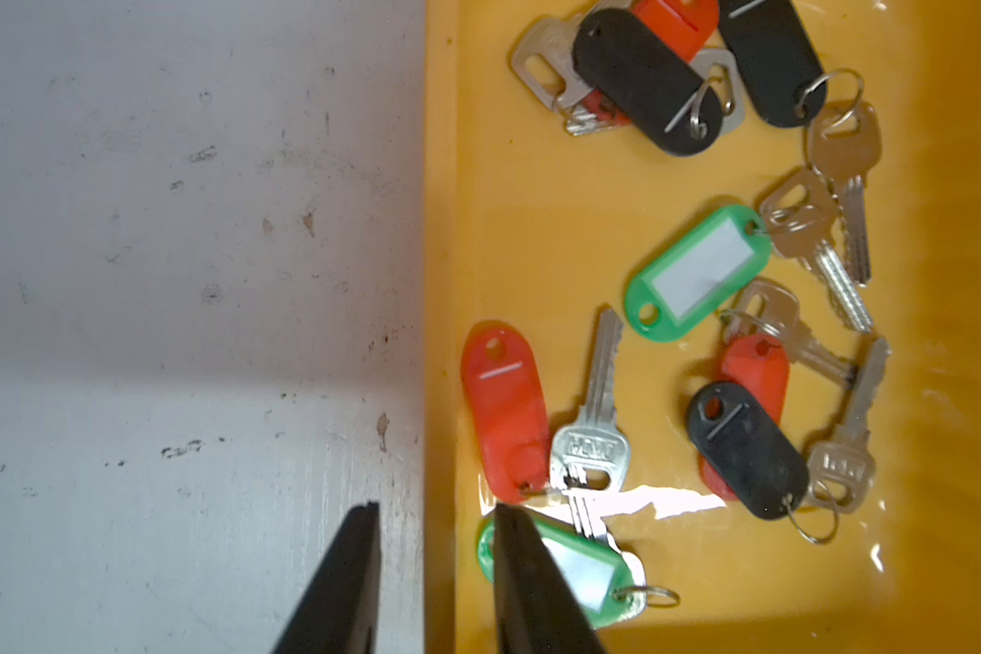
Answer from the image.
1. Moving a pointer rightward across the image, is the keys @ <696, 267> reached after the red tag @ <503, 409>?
yes
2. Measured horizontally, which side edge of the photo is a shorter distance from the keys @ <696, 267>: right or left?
right
